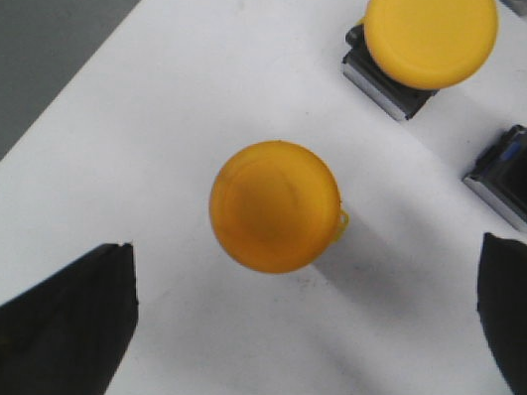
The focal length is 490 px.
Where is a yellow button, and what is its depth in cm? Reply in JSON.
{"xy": [432, 14], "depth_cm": 13.9}
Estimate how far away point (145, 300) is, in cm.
21.1
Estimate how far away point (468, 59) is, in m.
0.138
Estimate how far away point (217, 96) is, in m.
0.214
